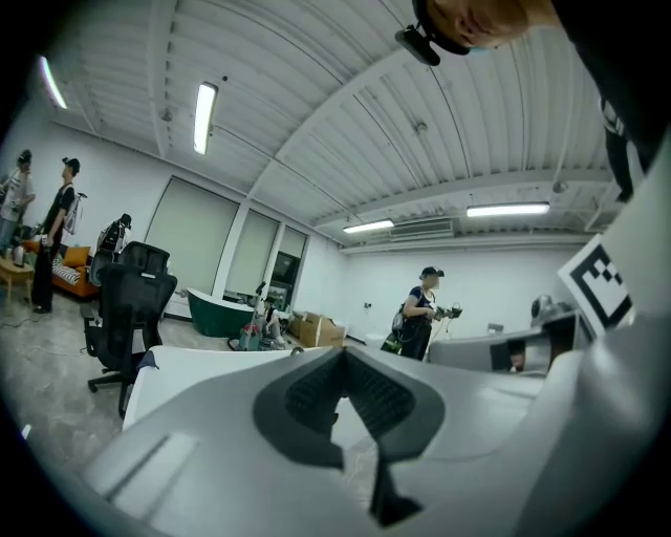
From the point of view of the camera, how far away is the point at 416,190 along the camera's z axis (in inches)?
81.06

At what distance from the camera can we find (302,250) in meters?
4.032

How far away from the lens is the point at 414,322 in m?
1.524

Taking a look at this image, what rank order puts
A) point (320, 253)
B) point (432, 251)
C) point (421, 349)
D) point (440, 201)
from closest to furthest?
point (421, 349) < point (440, 201) < point (432, 251) < point (320, 253)

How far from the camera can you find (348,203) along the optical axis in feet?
9.496

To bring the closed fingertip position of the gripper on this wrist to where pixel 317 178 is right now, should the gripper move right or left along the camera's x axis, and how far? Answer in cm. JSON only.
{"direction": "left", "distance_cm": 35.0}

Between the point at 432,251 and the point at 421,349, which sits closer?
the point at 421,349

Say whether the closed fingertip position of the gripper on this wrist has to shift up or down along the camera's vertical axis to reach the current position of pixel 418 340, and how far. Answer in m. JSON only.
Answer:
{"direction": "down", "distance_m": 0.711}

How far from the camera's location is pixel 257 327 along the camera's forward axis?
1999mm

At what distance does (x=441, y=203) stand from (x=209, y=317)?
13.369ft

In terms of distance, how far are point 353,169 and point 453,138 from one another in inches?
51.40

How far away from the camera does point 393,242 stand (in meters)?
3.418

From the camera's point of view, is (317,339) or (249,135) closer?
(249,135)

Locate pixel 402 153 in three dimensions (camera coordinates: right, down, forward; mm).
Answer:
(749, -1347, 1545)

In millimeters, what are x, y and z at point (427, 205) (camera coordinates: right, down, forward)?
(1498, -1061, 2354)

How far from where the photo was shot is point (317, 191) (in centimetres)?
266.0

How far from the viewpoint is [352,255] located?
479.0cm

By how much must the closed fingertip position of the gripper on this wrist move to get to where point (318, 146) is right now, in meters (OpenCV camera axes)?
(-0.262, -1.587, 1.580)

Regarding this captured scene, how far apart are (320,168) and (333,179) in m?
0.298

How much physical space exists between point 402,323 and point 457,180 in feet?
6.494

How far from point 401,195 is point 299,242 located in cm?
267.3

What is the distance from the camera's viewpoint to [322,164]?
1997 millimetres

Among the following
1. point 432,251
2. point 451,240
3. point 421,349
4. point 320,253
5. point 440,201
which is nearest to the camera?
point 421,349

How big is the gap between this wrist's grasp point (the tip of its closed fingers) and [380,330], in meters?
3.889

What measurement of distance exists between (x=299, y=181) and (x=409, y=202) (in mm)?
1823

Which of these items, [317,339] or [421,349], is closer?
[421,349]

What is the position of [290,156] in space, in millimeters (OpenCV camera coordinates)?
(-671, -1573, 1912)
